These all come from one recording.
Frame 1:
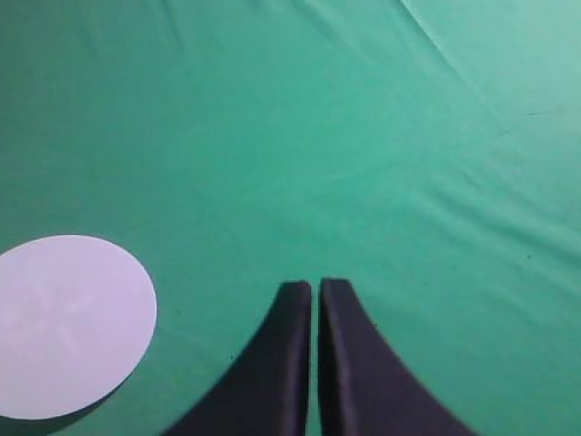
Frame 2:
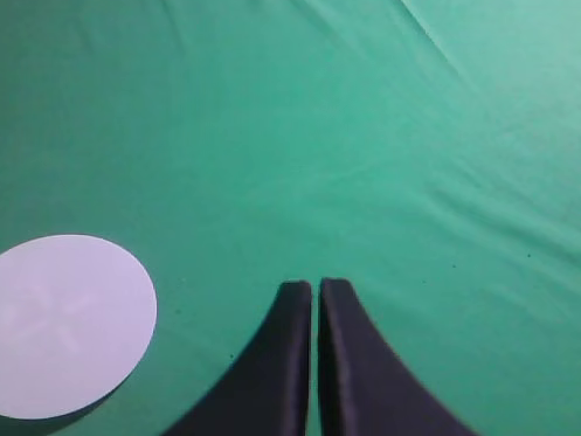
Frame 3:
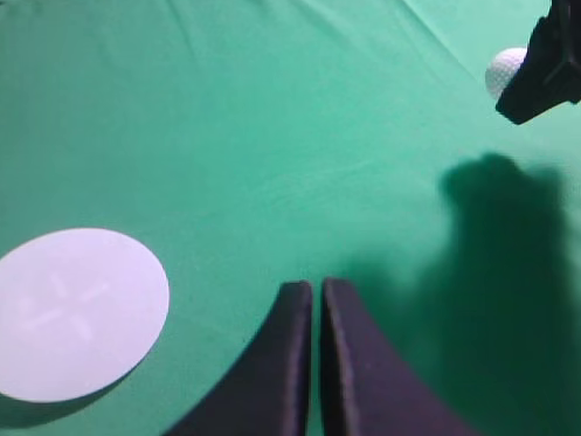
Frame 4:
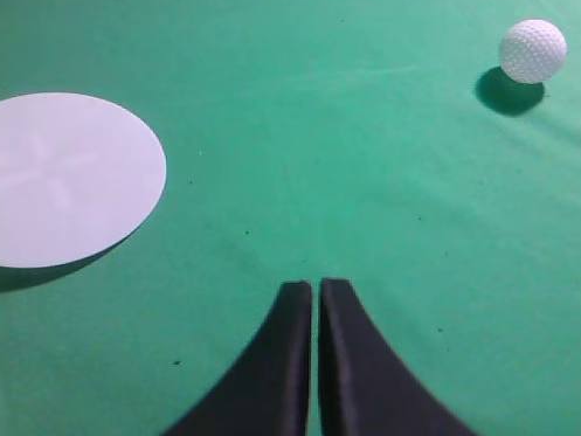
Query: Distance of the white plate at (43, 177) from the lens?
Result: About 12.0 inches.
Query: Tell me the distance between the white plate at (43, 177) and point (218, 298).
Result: Approximately 4.6 inches.
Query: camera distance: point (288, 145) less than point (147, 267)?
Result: No.
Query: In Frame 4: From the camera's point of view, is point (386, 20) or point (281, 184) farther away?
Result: Point (386, 20) is further.
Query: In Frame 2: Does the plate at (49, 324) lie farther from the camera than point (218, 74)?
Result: No.
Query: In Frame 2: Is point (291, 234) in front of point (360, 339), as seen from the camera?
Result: No.
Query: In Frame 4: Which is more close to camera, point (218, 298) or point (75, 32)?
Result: Point (218, 298) sits closer.
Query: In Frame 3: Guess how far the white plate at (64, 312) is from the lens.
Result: Maybe 14.3 inches.
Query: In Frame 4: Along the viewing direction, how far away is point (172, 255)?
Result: About 11.3 inches from the camera.
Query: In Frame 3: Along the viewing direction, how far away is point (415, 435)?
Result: 2.7 inches.
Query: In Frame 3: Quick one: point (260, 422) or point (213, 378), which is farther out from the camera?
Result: Point (213, 378) is farther.
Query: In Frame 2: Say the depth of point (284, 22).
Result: 21.3 inches.
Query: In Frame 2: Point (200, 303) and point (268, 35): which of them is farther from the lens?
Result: It would be point (268, 35).
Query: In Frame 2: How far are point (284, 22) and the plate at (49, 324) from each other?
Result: Straight line: 13.3 inches.
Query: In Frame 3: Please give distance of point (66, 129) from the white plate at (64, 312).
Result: They're about 7.2 inches apart.
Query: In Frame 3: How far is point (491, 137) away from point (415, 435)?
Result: I'd say 16.3 inches.
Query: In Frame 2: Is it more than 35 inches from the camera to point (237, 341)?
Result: No.
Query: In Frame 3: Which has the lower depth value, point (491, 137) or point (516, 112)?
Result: That would be point (516, 112).
